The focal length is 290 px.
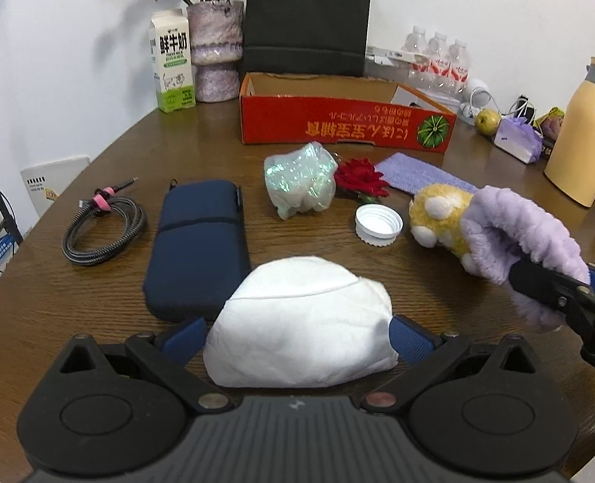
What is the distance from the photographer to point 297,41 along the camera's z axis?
0.493m

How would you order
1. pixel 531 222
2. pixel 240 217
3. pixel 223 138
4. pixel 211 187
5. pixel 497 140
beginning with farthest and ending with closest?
1. pixel 497 140
2. pixel 223 138
3. pixel 211 187
4. pixel 240 217
5. pixel 531 222

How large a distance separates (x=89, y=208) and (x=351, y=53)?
1.823 feet

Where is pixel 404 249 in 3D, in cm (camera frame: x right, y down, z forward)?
(9.2, 0.7, 23.3)

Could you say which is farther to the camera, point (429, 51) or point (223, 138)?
point (429, 51)

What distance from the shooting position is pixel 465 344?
81 mm

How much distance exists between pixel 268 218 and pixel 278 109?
7.10 inches

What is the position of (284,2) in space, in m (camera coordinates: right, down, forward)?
(-0.026, -0.490, 0.433)

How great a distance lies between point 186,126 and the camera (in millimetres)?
455

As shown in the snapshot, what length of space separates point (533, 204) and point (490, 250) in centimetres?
3.8

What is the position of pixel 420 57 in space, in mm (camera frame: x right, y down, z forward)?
(258, -388, 470)

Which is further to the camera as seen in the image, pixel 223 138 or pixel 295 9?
pixel 295 9

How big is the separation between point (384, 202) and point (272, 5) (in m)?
0.489

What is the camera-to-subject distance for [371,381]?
0.145 meters

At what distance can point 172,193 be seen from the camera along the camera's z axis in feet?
0.779

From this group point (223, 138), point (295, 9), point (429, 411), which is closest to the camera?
point (429, 411)

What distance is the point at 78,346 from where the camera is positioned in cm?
7.0

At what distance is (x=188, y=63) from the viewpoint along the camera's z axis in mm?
491

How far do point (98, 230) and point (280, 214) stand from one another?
18.5cm

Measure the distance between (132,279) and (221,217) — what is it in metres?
0.087

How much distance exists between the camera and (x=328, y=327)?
0.131m

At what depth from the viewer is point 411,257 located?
0.227m

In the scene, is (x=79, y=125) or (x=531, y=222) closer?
(x=531, y=222)
